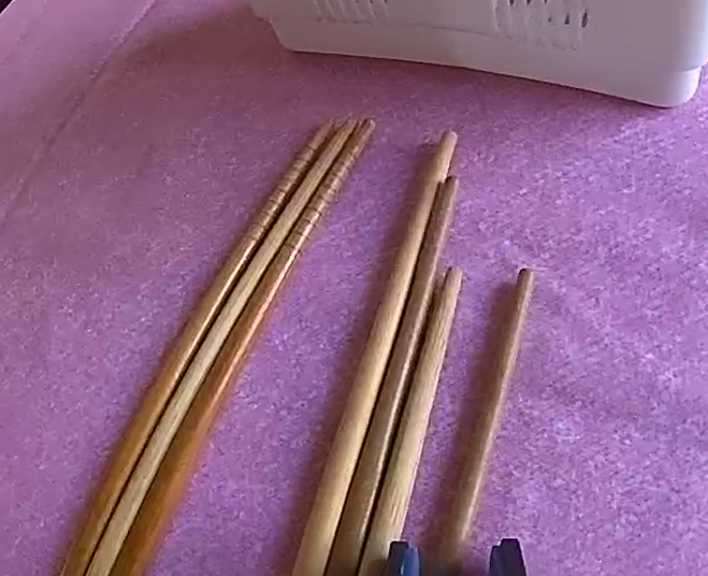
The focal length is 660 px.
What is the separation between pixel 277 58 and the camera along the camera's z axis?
0.21m

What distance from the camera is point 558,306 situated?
0.469 feet

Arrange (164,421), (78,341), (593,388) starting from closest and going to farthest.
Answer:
(593,388) < (164,421) < (78,341)

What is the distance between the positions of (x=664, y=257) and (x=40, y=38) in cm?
29.4

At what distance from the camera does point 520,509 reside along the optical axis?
0.409 ft

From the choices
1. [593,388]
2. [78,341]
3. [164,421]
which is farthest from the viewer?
[78,341]

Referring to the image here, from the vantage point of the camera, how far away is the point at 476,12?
16.0 cm

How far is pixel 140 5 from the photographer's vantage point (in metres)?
0.26

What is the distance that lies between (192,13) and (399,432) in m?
0.19

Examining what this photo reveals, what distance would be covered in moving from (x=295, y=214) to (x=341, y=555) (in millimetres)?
87

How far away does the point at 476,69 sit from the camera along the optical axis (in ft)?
0.59

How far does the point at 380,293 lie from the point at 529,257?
0.118 ft

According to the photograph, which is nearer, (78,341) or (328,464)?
(328,464)

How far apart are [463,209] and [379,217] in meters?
0.02

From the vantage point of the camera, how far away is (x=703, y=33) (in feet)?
0.44

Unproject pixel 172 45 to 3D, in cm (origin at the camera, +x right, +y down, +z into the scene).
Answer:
(-7.1, -9.5, 23.8)

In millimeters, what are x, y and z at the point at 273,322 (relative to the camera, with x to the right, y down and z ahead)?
(-20, 8, 163)

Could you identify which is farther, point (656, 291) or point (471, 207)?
point (471, 207)

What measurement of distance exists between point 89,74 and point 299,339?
167 mm

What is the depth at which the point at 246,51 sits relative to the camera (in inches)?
8.69

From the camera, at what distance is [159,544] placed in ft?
0.47

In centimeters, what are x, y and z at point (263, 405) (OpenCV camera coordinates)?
(-2.1, 2.7, 15.3)

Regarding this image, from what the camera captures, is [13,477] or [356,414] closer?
[356,414]
